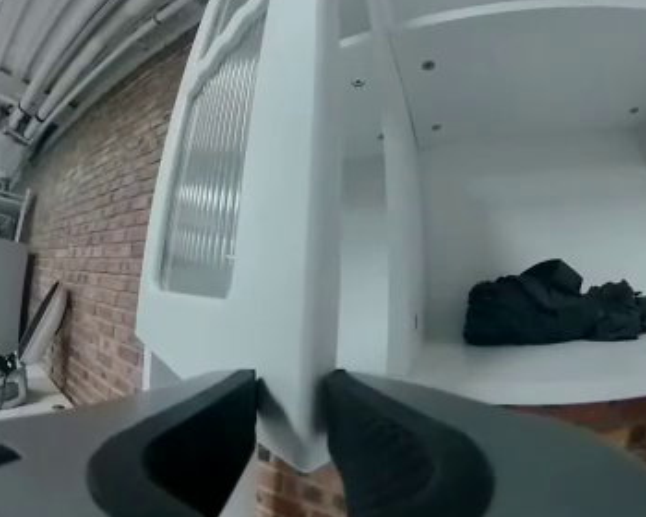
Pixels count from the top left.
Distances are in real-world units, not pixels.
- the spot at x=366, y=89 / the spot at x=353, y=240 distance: 23.3 cm
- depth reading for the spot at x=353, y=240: 45.8 cm
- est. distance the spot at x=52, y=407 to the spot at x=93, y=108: 186.4 cm
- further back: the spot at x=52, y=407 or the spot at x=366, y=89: the spot at x=52, y=407
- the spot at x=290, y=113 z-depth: 11.6 cm
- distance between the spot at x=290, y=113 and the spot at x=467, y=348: 32.7 cm
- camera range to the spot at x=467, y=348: 31.8 cm
